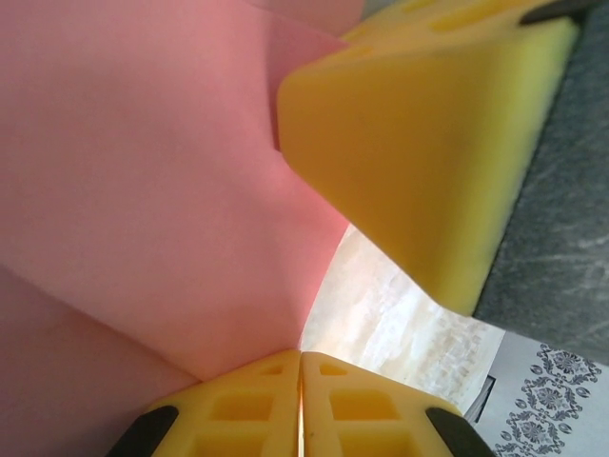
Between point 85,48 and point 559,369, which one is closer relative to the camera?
point 85,48

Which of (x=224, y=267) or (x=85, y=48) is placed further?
(x=224, y=267)

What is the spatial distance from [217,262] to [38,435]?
37 millimetres

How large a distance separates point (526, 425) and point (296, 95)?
66.6 centimetres

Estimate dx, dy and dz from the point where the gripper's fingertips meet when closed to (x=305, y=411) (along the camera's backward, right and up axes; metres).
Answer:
(0.031, 0.000, 0.004)

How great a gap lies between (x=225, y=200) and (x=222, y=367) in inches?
1.47

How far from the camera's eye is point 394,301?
0.137m

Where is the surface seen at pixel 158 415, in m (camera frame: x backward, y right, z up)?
(-0.060, -0.023, -0.030)

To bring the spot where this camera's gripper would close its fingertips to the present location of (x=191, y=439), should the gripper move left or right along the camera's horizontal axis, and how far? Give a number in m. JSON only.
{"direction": "left", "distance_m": 0.017}

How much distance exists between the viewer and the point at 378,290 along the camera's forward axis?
123 millimetres

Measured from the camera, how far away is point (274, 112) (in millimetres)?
63

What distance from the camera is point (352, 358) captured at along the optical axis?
0.126 m

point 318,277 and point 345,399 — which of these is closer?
point 345,399

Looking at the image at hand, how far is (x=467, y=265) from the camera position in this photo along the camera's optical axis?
0.040 meters

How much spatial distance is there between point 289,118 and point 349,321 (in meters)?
0.073

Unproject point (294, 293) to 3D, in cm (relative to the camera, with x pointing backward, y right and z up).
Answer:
(-8.7, -0.1, -1.4)

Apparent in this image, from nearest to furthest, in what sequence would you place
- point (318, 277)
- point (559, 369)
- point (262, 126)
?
point (262, 126), point (318, 277), point (559, 369)

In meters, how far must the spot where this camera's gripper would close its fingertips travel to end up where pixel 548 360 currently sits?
0.568

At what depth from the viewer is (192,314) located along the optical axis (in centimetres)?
6.8

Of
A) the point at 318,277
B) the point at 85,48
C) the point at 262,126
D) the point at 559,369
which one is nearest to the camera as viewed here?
the point at 85,48

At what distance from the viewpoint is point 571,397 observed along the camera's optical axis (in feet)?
1.659

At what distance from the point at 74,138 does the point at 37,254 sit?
15 millimetres

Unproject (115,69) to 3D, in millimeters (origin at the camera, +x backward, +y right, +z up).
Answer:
(-43, -21, 19)

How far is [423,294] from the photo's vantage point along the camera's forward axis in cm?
16.1

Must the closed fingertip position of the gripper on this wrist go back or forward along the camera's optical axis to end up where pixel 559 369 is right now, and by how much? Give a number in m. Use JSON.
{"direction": "forward", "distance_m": 0.417}

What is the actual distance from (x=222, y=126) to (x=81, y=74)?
20 millimetres

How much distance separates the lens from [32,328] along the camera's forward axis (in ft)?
0.164
